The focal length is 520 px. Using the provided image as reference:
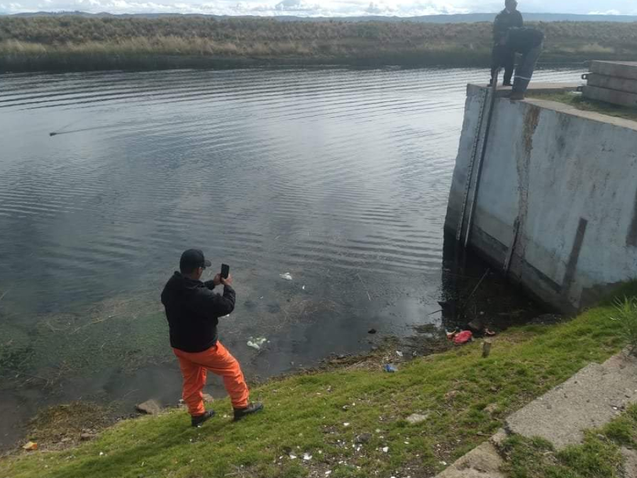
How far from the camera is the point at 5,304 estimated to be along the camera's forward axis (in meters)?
12.2

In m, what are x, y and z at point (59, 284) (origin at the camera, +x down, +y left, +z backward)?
(1.15, 6.51, -13.12)

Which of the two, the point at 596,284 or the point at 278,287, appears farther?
the point at 278,287

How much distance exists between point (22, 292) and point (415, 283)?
973 cm

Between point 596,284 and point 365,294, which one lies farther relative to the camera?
point 365,294

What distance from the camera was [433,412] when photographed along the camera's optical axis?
19.5 ft

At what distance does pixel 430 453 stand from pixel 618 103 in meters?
10.3

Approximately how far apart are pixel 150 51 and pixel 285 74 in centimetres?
1453

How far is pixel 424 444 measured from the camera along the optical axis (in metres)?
5.29

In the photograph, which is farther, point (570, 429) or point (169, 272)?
point (169, 272)

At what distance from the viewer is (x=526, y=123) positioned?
39.4 feet

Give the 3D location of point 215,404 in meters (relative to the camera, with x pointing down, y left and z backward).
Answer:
(2.50, 1.56, -7.92)

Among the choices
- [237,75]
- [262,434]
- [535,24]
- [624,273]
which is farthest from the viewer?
[535,24]

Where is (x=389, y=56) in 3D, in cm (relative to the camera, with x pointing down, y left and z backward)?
(-1955, -761, -5594)

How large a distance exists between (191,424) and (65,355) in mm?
4963

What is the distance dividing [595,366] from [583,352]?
2.51ft

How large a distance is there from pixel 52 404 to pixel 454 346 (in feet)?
24.9

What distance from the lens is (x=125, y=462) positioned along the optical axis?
624cm

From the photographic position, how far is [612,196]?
9.56 meters

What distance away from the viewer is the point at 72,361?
10341 millimetres

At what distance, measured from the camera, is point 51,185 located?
63.3ft

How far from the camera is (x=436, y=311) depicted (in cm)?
1210

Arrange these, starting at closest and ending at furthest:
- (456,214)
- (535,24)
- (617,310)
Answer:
(617,310), (456,214), (535,24)
